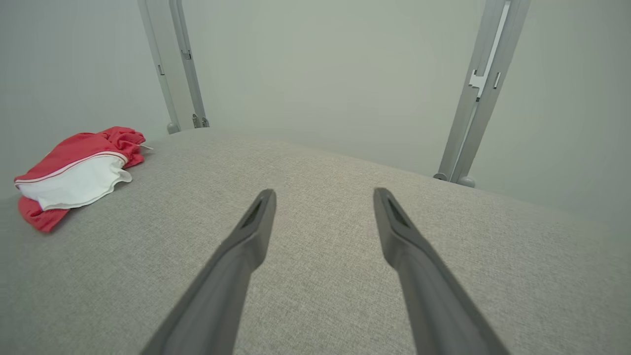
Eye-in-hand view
the surface at (556, 159) depth beyond the surface at (73, 202) = 20.5cm
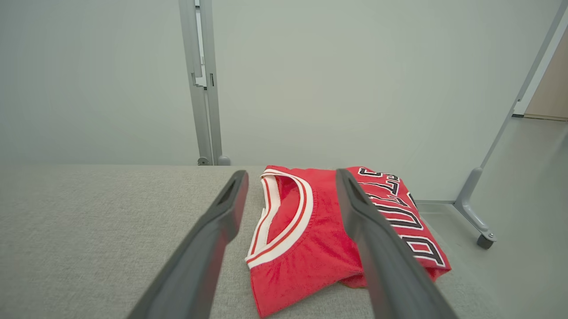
the surface at (62, 40) depth beyond the surface at (118, 168) = 13.6cm
